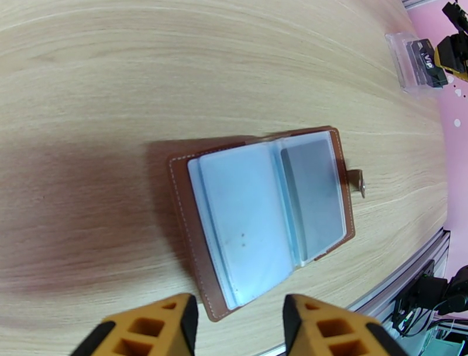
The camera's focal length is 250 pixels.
1. Let's figure out how wide the card holder at (x=255, y=219) is.
Approx. 0.099 m
